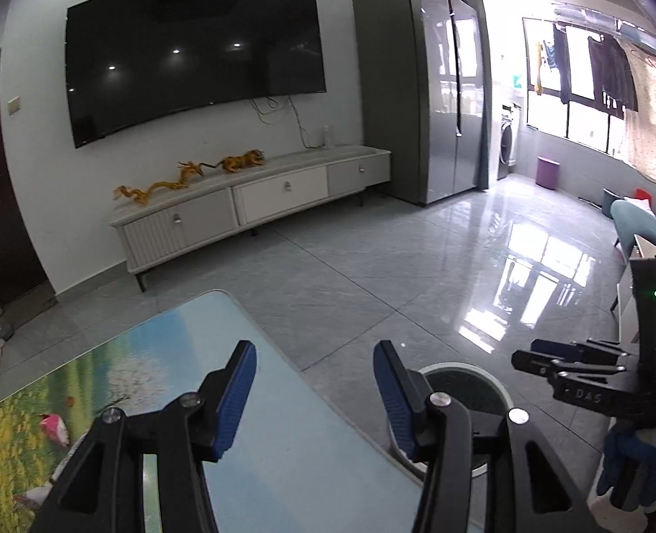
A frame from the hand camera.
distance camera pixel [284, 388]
~0.27 m.
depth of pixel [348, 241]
~1.52 m.
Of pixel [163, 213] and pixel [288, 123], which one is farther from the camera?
Pixel [288, 123].
